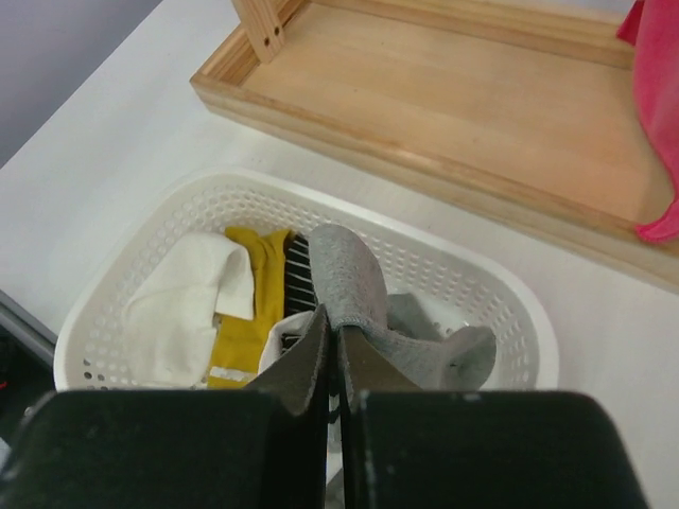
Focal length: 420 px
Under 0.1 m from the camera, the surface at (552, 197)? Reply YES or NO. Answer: NO
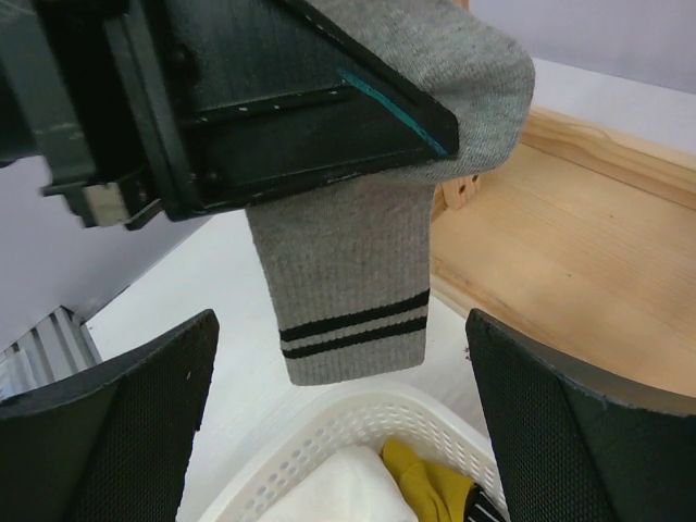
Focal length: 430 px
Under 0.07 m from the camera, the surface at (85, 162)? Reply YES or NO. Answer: NO
